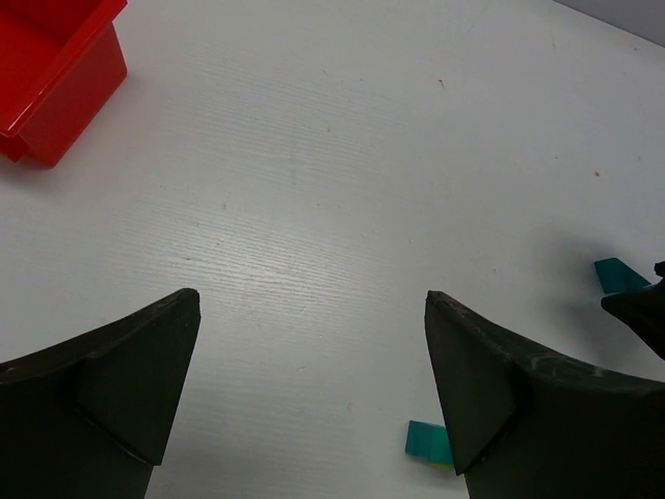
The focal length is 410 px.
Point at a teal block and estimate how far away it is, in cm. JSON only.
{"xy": [428, 442], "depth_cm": 30.5}
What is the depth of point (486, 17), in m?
0.46
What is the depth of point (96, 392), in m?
0.09
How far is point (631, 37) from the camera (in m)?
0.52
